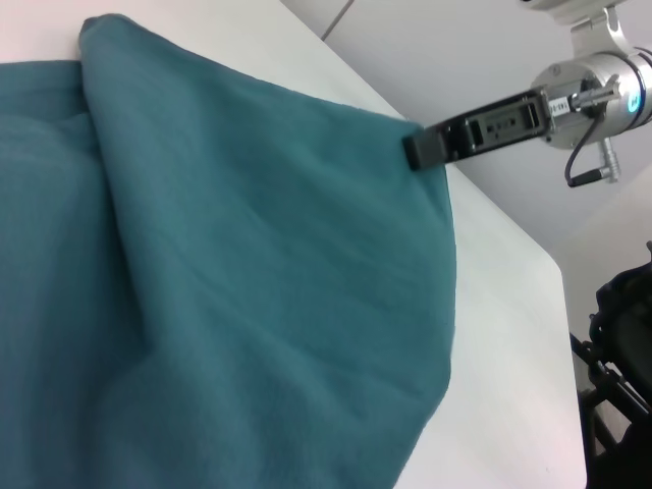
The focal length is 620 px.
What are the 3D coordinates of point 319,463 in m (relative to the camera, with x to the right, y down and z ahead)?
(0.000, 0.084, 0.245)

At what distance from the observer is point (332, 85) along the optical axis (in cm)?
63.2

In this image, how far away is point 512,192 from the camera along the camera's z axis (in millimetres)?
757

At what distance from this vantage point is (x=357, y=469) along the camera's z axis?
25.7 cm

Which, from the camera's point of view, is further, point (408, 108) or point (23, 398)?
point (408, 108)

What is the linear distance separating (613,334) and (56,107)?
1987 mm

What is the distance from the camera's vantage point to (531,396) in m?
0.435

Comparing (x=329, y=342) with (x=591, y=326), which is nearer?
(x=329, y=342)

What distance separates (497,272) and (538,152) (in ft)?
0.755

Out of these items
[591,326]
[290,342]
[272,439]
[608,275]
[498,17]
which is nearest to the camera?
[272,439]

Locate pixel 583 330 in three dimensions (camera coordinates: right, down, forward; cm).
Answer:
(105.7, 32.8, 251.1)

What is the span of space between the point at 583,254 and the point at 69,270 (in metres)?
2.427

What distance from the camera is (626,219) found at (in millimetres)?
2296

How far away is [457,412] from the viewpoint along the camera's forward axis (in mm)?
359

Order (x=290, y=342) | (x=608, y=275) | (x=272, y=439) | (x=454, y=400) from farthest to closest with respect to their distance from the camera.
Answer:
1. (x=608, y=275)
2. (x=454, y=400)
3. (x=290, y=342)
4. (x=272, y=439)

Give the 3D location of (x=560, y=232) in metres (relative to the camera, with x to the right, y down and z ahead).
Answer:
(0.293, -0.020, 0.759)

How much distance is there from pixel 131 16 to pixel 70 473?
0.339 m

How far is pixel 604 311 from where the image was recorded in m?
2.043

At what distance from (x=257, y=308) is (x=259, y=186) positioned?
0.289ft

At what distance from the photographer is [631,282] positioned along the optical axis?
2.025 m

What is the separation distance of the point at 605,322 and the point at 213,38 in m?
1.852

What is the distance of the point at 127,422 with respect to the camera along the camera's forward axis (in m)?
0.203

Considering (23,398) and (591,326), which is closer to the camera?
(23,398)
